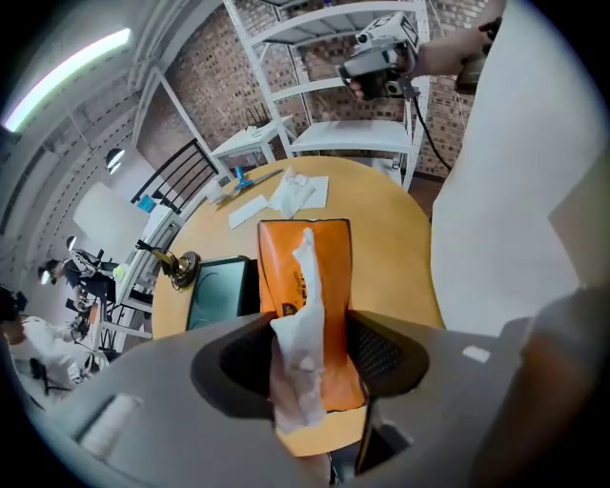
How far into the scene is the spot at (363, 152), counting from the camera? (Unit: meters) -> It's roughly 1.123 meters from the lens.
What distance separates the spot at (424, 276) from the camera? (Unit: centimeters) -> Roughly 23.6 centimeters from the viewpoint.
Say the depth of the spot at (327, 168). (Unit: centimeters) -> The spot at (327, 168) sits about 47.6 centimeters away.
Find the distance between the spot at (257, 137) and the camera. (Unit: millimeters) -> Depth: 895 millimeters.
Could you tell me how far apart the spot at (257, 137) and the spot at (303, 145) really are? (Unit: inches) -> approx 14.8 inches
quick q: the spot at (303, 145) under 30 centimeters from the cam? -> Nope
